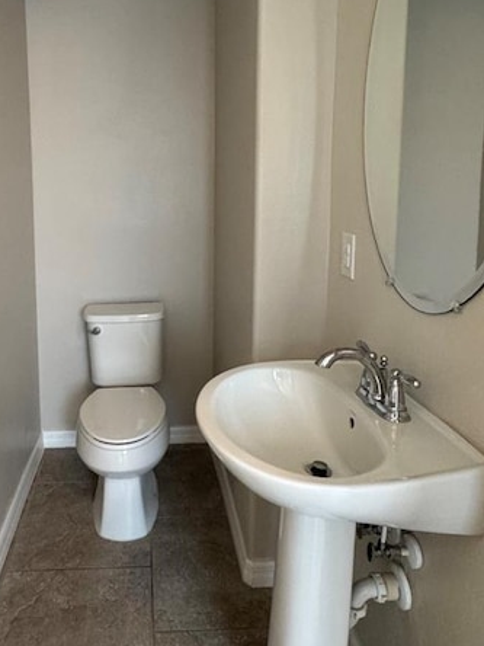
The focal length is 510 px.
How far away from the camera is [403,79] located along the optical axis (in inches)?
45.4

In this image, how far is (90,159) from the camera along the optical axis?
2.23 metres

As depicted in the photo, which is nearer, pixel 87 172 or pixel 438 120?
pixel 438 120

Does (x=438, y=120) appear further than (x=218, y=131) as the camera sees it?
No

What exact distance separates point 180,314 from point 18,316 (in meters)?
0.80

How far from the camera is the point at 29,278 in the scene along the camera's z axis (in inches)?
87.0

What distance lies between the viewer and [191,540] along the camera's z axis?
80.6 inches

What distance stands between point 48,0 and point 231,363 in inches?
70.3

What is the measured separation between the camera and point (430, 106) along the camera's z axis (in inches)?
42.7

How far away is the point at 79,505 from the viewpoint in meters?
2.17

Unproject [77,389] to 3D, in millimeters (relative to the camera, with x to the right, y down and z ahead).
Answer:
(-833, 316, 2527)

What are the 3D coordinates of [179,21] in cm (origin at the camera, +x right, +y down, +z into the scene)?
(-28, -138, 213)

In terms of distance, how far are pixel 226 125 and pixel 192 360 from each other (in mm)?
1164

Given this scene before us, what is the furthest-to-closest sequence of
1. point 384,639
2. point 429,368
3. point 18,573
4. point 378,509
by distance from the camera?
point 18,573
point 384,639
point 429,368
point 378,509

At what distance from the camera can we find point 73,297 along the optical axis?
7.86ft

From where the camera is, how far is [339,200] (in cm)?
149

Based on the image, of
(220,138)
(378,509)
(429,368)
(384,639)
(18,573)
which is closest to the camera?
(378,509)

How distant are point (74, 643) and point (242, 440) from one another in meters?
0.88

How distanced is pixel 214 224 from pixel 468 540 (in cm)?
167

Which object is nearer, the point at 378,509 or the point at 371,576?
the point at 378,509

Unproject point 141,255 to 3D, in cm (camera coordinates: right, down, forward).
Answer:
(-50, -34, 241)

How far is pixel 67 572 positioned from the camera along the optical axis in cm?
183

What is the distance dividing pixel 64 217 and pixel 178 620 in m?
1.64
